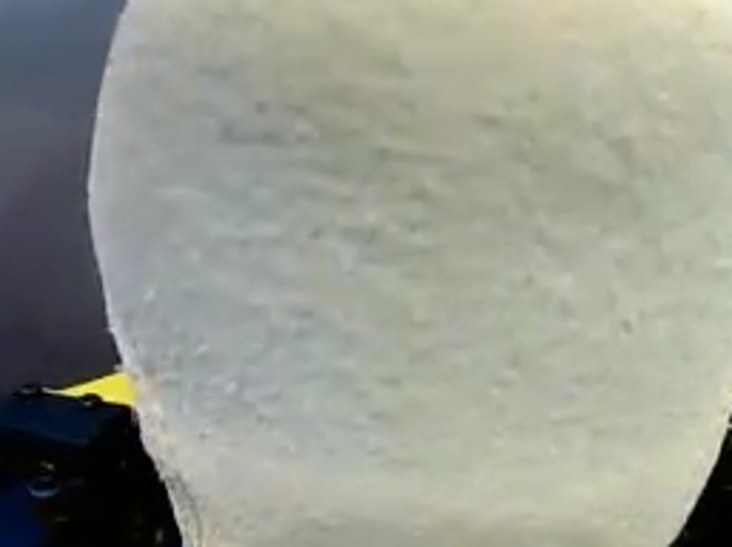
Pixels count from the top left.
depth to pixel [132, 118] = 2 inches.
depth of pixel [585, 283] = 2 inches.
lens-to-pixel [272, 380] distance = 2 inches.
